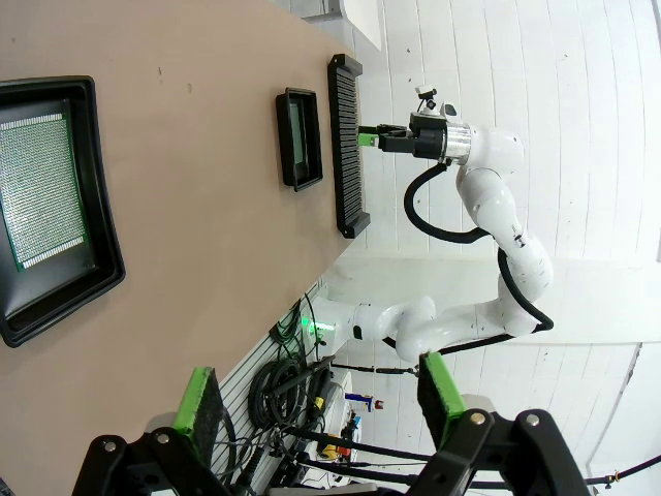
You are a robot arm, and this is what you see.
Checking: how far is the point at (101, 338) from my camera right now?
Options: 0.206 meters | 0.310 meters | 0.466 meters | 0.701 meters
0.310 meters
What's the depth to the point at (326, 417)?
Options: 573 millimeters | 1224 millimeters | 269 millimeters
1224 millimeters
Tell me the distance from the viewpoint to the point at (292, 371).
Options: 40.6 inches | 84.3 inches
40.6 inches
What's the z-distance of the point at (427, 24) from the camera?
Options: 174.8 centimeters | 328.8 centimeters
174.8 centimeters
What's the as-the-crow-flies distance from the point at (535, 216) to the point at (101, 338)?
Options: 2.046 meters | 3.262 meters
2.046 meters
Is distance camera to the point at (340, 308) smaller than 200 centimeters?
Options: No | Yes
Yes
